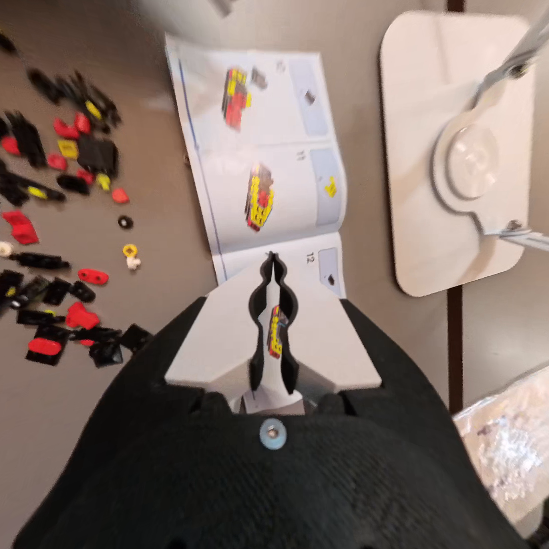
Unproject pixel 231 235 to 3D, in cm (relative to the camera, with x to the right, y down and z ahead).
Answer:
(-2.9, -2.6, 15.7)

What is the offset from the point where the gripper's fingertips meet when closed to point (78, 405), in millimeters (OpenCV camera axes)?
(-135, 105, 7)

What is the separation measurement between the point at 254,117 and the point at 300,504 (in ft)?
0.591

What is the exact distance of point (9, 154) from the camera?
0.130m

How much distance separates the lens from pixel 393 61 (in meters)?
0.178

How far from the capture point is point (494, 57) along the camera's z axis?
0.201m

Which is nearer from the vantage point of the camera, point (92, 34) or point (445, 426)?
point (445, 426)

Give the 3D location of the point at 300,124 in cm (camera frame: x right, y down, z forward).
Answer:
(1.8, -10.2, 15.7)

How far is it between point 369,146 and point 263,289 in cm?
16.3

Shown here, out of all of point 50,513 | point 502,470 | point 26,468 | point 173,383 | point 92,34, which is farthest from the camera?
point 502,470

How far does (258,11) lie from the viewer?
15.2 cm

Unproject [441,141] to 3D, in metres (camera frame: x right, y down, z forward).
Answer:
(0.142, -0.113, 0.195)

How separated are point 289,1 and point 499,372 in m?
0.416

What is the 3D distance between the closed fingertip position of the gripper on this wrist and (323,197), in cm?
5.3

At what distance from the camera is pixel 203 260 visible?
0.168 meters

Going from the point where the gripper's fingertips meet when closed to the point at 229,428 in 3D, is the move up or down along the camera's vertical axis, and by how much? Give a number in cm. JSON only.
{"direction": "down", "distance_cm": 4.8}

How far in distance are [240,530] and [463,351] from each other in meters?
0.307

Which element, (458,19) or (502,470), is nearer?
(458,19)

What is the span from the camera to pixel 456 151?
0.196m

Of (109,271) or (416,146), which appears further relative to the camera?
(416,146)

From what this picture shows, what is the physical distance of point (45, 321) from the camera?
142 millimetres

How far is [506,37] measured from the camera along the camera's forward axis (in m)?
0.201

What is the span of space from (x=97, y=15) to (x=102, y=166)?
8.4 centimetres

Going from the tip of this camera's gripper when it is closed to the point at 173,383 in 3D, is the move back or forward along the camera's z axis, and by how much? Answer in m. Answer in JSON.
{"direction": "back", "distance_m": 0.089}

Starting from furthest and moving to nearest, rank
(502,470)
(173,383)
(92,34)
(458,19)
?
(502,470) → (458,19) → (92,34) → (173,383)

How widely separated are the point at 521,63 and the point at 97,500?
0.333 metres

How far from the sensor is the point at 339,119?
17.8cm
